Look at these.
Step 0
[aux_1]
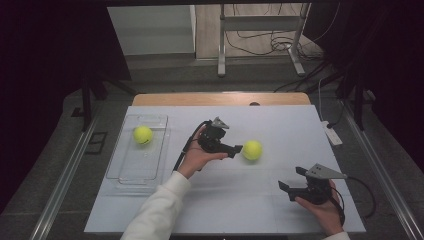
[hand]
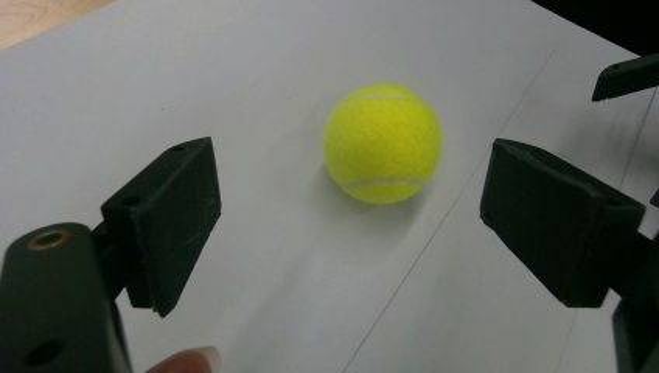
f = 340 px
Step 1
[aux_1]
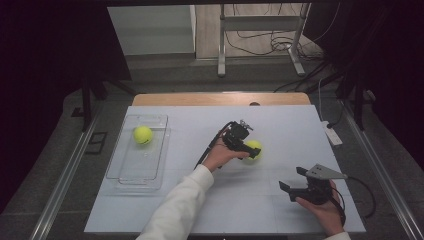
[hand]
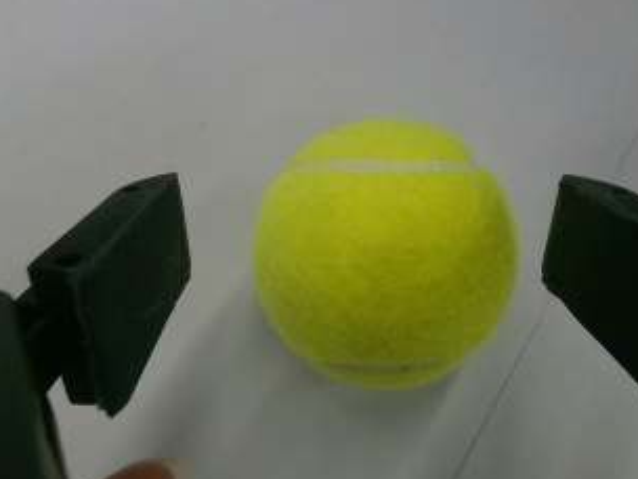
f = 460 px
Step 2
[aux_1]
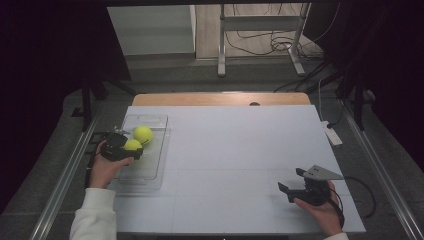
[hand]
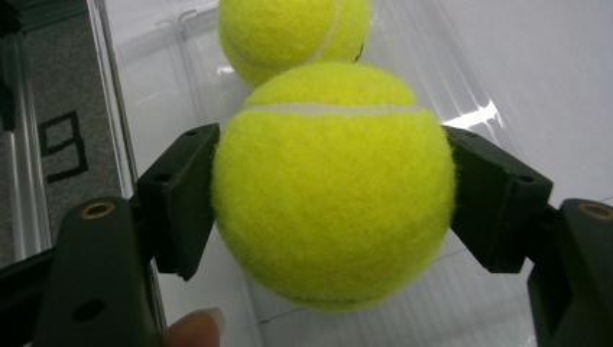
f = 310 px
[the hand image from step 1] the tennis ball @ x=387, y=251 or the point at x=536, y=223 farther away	The point at x=536, y=223
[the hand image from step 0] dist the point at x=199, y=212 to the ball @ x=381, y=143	10 cm
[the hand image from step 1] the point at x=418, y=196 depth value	9 cm
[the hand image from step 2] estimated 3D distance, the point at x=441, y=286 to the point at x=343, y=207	10 cm
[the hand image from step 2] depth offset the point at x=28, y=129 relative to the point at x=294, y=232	85 cm
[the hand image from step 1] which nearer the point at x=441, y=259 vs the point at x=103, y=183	The point at x=441, y=259
